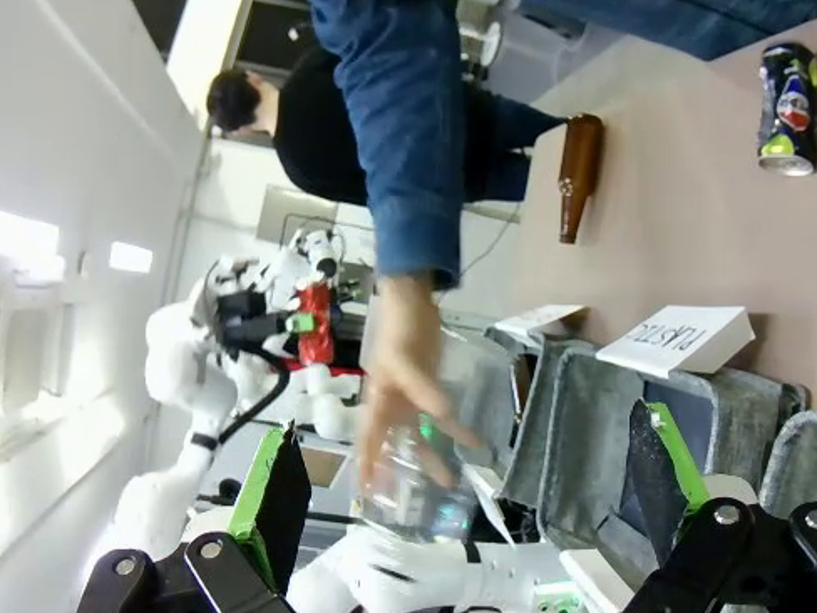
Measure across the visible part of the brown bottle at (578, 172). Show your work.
Actual size: about 19.3 cm
Opposite edges: (568, 244), (587, 116)
Apparent size = sqrt((587 - 568)^2 + (244 - 116)^2) = 129 px
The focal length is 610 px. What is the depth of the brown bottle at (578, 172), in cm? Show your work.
Depth = focal length * actual size / apparent size = 610 * 19.3 / 129 = 91.3 cm
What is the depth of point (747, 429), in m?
0.401
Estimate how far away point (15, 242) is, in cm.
226.0
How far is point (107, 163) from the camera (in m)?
3.189
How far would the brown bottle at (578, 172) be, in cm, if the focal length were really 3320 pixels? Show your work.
Depth = focal length * actual size / apparent size = 3320 * 19.3 / 129 = 496.7 cm
